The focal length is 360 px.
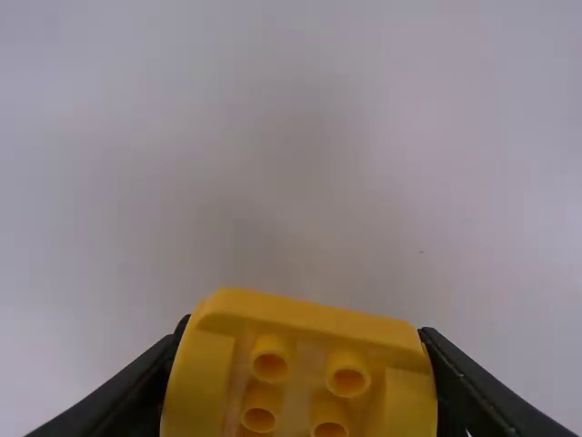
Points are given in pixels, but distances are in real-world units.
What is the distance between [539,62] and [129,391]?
149 mm

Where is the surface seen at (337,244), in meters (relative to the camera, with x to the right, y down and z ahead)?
(0.015, 0.009, 0.137)

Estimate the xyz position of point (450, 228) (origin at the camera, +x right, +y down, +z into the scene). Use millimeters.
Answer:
(57, 3, 133)

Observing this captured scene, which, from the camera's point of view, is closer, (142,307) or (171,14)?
(171,14)

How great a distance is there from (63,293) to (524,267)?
0.614 feet

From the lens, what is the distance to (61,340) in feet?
0.507

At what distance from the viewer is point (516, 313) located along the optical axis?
0.460 ft

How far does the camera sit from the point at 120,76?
12.5cm

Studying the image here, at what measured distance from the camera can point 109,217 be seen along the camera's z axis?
13.9 centimetres

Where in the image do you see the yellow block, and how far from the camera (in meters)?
(305,314), 0.081 meters

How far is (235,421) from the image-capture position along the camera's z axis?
80 mm

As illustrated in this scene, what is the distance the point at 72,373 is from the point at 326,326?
143 millimetres

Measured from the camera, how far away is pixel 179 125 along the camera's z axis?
5.03 inches

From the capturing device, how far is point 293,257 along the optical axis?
0.139 meters

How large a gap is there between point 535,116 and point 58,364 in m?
0.217

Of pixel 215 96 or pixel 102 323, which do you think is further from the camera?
pixel 102 323

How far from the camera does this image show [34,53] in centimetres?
12.4
